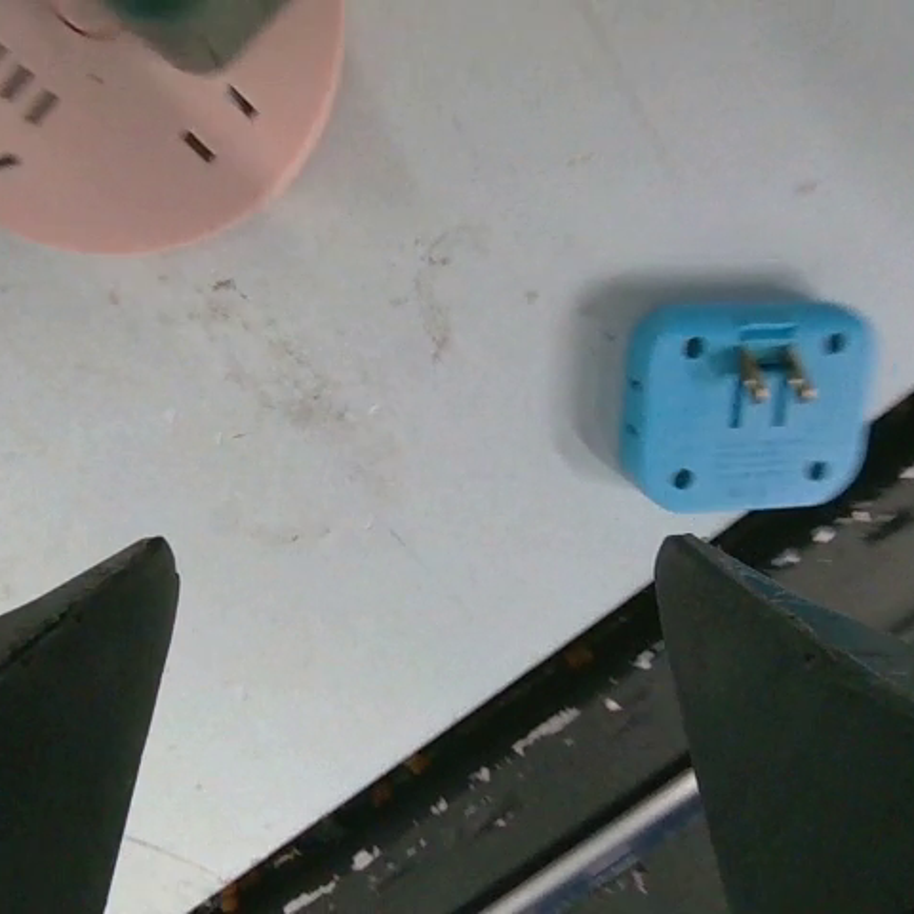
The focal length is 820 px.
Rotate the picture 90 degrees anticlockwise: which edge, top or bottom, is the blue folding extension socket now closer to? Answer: top
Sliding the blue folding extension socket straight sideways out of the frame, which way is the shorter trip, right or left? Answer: right
